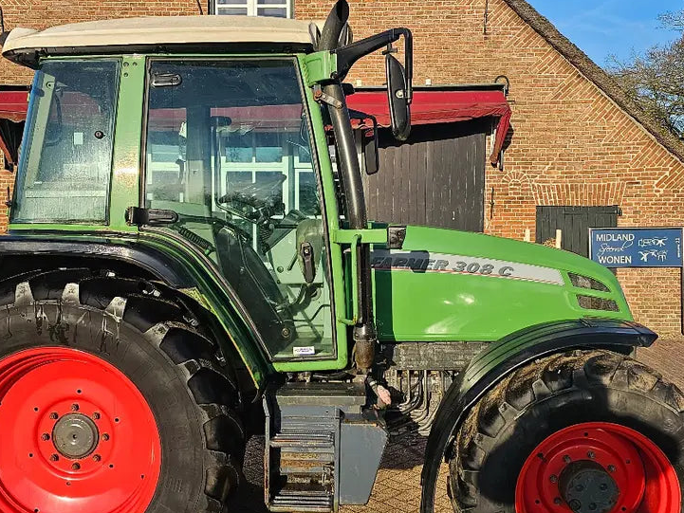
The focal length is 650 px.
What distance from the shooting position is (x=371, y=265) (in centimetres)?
328

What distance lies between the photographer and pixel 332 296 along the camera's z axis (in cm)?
305

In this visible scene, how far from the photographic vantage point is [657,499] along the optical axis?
9.63 ft

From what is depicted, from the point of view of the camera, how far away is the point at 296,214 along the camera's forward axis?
3099 mm

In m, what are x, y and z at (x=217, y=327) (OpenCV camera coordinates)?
(-0.56, 0.32, 2.92)

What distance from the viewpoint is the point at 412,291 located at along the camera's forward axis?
343 centimetres

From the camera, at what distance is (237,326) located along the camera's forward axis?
9.54ft

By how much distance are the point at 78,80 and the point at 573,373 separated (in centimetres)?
260

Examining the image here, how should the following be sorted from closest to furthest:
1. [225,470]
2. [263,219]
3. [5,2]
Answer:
[225,470], [263,219], [5,2]

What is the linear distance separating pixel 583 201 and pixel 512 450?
26.3 ft

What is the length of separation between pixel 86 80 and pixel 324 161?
1179mm

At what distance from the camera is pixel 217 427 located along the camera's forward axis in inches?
104

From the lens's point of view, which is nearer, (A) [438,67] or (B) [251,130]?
(B) [251,130]

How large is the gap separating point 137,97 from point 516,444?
227cm

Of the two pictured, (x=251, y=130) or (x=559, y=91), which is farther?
(x=559, y=91)

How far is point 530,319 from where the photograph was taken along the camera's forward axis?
3.47 m

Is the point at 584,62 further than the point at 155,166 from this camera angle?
Yes

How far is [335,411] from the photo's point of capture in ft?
9.54

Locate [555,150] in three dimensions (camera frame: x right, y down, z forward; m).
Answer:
(3.21, -1.60, 10.03)

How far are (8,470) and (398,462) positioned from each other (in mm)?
2705

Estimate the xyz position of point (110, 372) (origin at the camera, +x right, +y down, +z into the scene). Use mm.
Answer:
(-1019, 509, 2823)

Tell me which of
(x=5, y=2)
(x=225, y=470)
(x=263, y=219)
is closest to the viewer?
(x=225, y=470)

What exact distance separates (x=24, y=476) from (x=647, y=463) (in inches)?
111
